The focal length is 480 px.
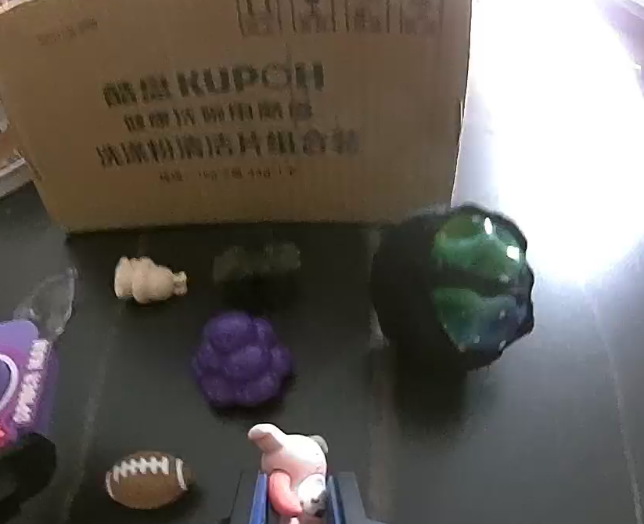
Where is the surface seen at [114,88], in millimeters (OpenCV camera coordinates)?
(-97, -89, 208)

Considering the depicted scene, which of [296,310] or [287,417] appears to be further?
[296,310]

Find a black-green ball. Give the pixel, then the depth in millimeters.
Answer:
[458,284], 157 millimeters

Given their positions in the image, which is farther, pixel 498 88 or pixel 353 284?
pixel 498 88

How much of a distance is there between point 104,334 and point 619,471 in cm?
24.0

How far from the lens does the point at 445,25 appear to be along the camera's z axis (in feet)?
0.60

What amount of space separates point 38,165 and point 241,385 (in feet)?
0.59

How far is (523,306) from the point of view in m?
0.17

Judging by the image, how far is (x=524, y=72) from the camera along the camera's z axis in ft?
1.54

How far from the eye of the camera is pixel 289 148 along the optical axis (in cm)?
23.2

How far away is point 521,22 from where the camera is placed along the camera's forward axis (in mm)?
665

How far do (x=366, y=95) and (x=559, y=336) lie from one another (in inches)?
5.49

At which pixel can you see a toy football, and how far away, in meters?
(149, 480), 0.142 meters

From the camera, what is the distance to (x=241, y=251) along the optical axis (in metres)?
0.22

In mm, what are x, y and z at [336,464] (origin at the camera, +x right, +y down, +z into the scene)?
(6, 73, 163)

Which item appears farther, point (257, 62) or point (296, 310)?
point (296, 310)

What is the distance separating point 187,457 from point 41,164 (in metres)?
0.19

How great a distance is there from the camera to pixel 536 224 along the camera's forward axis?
0.26 m

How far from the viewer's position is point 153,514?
5.89 inches
